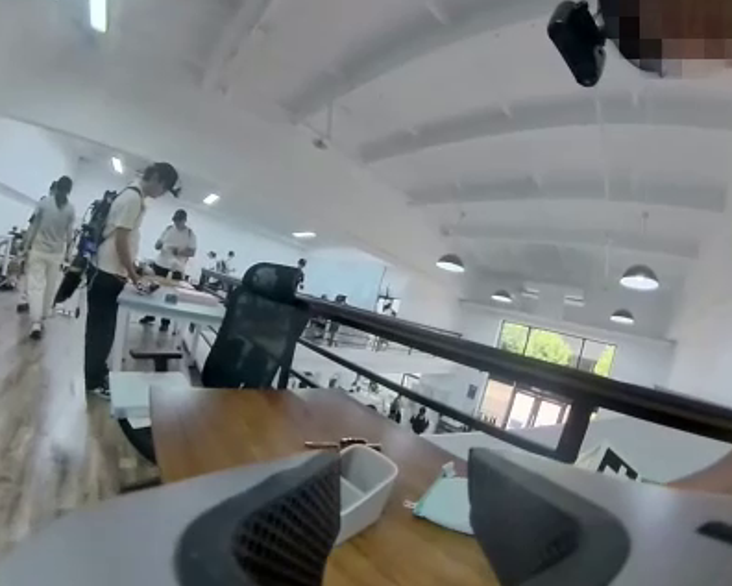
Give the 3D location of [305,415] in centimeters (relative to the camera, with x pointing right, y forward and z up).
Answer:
(-16.6, 70.0, -32.3)

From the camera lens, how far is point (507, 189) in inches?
160.55

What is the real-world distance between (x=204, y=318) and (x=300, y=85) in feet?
10.309

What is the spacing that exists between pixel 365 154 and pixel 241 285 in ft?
13.010

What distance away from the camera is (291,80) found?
3.040 metres

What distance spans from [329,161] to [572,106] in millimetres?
3582

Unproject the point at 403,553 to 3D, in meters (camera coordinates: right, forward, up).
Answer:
(0.041, 0.280, -0.348)

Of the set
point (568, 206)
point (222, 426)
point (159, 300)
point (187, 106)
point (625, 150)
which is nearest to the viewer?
point (222, 426)

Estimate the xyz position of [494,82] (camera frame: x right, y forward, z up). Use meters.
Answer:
(1.280, 2.381, 2.266)

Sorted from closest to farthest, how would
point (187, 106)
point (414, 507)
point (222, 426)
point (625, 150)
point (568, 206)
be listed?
point (414, 507)
point (222, 426)
point (625, 150)
point (187, 106)
point (568, 206)

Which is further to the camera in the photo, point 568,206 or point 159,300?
point 568,206

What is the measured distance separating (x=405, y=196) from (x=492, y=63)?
341.4 centimetres

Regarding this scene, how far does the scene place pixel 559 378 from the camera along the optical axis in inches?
22.77

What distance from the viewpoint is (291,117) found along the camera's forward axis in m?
3.768

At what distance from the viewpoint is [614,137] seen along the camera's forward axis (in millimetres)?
2204

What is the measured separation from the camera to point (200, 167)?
332.0 centimetres

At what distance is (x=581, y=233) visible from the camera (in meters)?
3.899

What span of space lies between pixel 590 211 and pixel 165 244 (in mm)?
6044

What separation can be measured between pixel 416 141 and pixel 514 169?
4.954 ft

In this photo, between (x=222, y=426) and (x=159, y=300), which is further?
(x=159, y=300)

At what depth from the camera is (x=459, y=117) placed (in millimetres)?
3142

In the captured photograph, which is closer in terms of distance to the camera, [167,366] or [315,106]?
[167,366]

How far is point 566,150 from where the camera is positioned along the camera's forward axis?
2.793m
